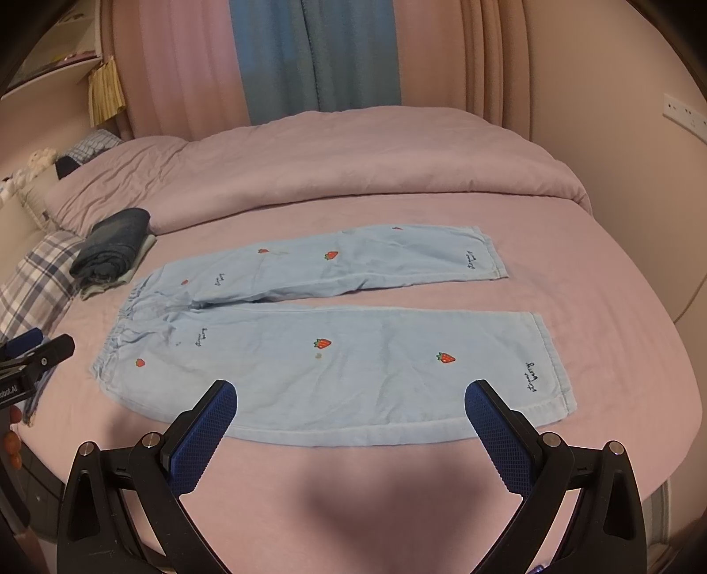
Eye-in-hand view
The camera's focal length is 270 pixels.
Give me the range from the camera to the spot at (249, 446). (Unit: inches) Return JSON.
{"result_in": 9.0}
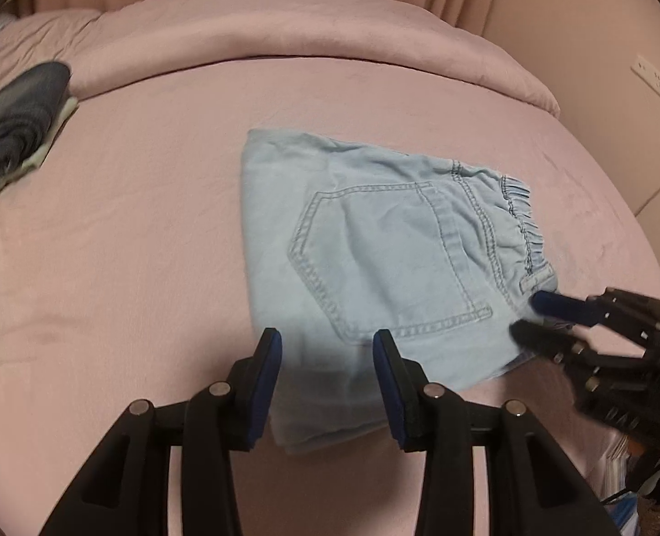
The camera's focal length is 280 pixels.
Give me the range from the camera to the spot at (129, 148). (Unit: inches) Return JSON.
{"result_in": 8.5}
